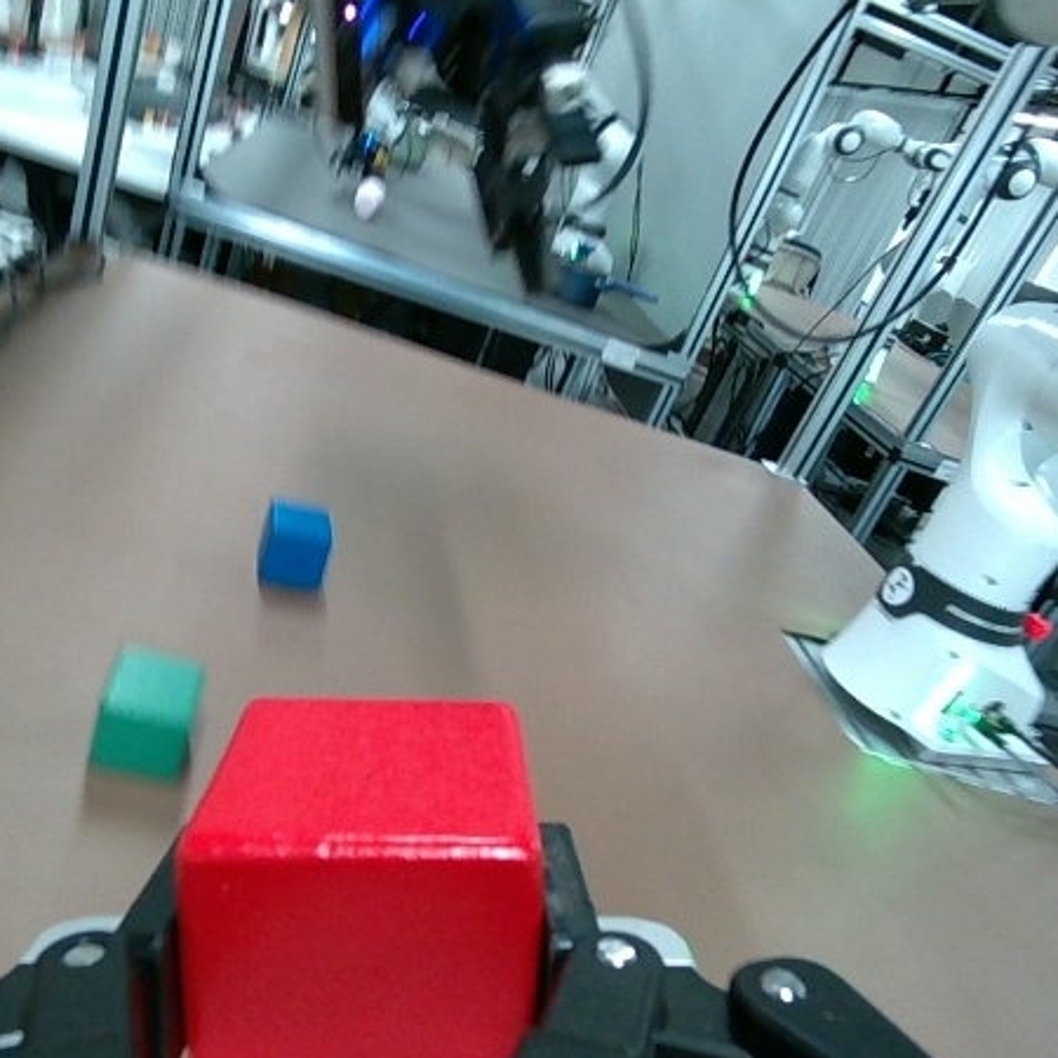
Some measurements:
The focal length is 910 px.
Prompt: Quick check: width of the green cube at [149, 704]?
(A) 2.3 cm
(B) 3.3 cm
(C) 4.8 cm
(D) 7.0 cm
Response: C

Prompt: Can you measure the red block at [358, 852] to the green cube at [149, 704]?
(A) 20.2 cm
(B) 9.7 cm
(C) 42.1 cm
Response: C

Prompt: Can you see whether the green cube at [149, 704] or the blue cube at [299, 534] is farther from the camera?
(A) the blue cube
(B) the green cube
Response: A

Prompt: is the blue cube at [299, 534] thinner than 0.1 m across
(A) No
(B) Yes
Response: B

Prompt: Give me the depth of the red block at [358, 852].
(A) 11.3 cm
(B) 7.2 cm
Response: A

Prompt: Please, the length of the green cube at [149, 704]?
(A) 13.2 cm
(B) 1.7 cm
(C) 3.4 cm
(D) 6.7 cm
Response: D

